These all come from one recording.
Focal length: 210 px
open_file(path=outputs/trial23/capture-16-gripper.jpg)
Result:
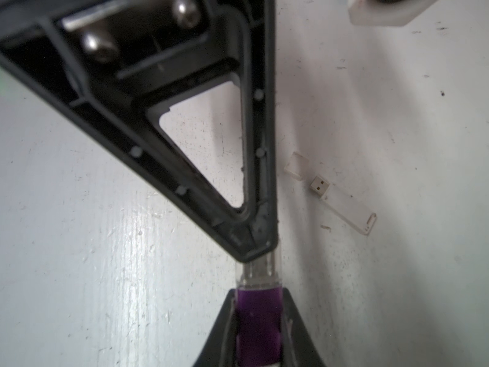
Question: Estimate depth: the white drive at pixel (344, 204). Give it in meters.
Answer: 0.155 m

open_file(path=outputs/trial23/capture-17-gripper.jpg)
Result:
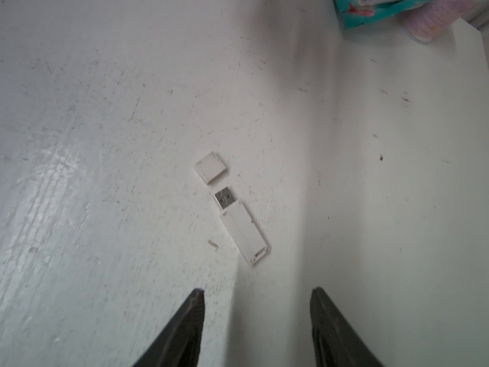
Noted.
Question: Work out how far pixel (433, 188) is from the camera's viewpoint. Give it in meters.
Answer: 0.227 m

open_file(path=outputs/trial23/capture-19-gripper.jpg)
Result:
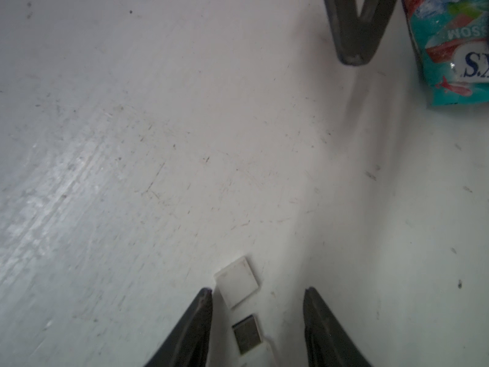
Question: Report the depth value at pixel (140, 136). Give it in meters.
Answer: 0.112 m

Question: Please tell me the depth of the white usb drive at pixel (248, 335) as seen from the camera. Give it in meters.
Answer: 0.103 m

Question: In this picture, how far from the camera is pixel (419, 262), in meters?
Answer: 0.145 m

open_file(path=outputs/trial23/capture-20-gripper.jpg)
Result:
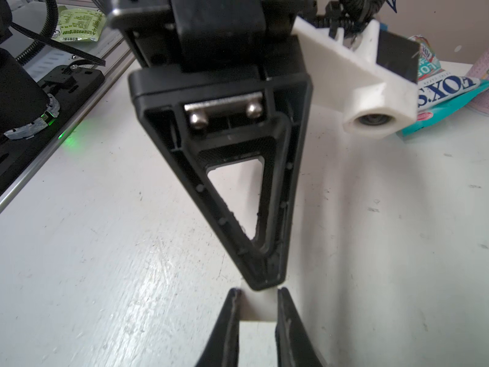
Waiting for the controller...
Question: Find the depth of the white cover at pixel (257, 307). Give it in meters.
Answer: 0.093 m

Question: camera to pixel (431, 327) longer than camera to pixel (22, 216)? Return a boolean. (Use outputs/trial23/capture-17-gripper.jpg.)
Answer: true

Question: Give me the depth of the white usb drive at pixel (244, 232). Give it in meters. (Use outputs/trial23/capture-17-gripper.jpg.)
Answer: 0.147 m

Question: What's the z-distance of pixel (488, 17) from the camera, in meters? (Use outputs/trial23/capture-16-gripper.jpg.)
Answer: 0.239 m

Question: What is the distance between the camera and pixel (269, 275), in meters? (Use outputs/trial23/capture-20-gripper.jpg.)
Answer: 0.086 m

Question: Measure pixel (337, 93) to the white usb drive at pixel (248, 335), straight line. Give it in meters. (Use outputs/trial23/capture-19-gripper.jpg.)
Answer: 0.165 m

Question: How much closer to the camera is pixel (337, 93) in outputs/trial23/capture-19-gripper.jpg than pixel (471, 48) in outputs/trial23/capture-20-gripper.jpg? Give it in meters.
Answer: 0.184 m

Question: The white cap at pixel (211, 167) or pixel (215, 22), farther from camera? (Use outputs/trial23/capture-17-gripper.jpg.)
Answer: pixel (215, 22)

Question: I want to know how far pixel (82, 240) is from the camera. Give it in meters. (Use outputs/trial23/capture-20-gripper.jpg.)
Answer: 0.187 m

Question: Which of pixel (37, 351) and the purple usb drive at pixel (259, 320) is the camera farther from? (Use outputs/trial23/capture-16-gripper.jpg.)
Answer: pixel (37, 351)

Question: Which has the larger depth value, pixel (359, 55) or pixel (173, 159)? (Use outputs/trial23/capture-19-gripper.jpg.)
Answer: pixel (173, 159)

